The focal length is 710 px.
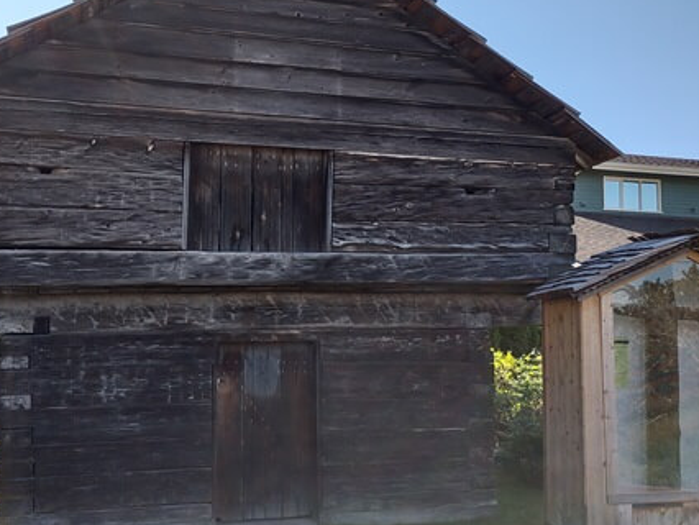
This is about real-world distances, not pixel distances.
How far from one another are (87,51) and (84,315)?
115 inches

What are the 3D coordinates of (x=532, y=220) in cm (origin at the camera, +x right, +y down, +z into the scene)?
(235, -54, 938)

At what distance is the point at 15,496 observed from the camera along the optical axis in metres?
7.31

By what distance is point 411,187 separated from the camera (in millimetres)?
8852

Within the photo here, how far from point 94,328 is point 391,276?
348cm

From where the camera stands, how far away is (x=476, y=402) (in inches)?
362

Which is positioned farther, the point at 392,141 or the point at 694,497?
the point at 392,141

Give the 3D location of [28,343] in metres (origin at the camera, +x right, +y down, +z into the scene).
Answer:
(-3.52, 0.89, 7.48)

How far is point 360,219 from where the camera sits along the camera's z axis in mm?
8592

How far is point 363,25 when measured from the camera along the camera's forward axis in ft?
29.0

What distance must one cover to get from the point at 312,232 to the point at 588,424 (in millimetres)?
3686

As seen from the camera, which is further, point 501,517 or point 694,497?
point 501,517

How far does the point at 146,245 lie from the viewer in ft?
25.2

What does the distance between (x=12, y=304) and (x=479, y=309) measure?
5.62 metres

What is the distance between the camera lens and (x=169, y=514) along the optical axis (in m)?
7.84

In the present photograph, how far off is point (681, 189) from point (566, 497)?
1685cm

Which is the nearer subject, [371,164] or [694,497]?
[694,497]

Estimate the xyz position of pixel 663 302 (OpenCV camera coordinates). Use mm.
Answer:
(3427, 442, 8054)

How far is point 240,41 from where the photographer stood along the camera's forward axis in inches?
325

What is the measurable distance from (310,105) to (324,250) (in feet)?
5.70

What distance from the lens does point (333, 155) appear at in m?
8.58
